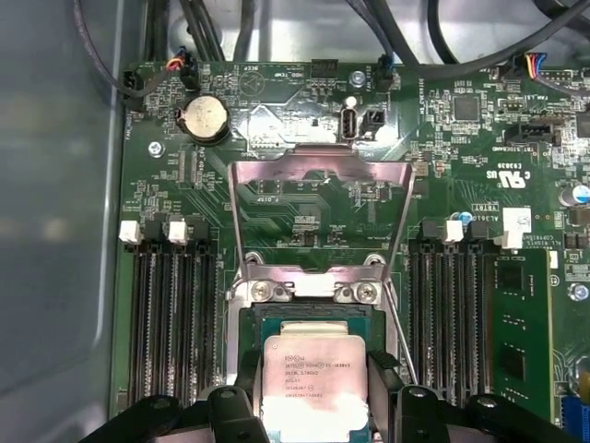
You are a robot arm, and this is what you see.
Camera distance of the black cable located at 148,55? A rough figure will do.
Looks like 190 mm.
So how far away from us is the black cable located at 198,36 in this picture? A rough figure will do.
That's 186 mm.
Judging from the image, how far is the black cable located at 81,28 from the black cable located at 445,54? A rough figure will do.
Straight line: 162 mm.
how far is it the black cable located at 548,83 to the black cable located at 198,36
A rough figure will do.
Estimated: 172 mm.
